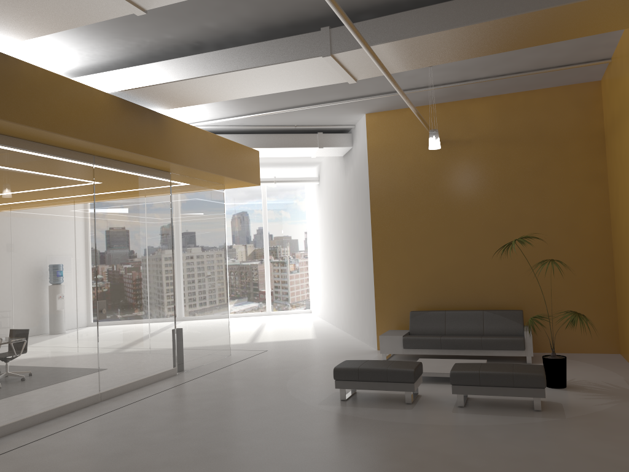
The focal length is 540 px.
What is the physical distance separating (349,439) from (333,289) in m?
9.00

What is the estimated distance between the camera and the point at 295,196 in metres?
18.3

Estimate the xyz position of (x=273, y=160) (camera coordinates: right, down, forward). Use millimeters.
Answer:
(-1128, -2047, 14817)

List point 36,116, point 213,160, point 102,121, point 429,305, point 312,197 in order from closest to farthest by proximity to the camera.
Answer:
point 36,116 < point 102,121 < point 213,160 < point 429,305 < point 312,197

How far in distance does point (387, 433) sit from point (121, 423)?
9.89 ft

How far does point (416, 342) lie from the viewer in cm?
891

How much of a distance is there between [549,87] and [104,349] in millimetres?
8197

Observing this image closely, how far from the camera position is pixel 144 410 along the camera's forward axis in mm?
6637

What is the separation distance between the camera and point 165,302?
8.63 metres

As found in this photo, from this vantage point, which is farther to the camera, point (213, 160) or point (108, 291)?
point (213, 160)

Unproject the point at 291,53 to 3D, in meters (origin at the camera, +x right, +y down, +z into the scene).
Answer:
(-0.26, -2.09, 6.24)

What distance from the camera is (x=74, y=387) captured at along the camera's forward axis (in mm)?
6808

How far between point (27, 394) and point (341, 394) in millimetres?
3621

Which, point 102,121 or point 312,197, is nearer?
point 102,121

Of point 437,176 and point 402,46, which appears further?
point 437,176

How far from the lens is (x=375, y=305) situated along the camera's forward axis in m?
10.3

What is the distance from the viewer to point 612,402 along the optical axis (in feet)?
20.0

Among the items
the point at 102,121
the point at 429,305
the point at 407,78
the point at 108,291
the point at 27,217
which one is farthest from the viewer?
the point at 429,305

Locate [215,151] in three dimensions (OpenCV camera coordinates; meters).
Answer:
(-1.70, -1.45, 9.37)

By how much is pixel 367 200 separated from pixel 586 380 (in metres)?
4.95

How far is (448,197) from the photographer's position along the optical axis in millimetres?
9854

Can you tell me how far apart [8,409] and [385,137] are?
7412mm

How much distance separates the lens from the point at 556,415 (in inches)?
224
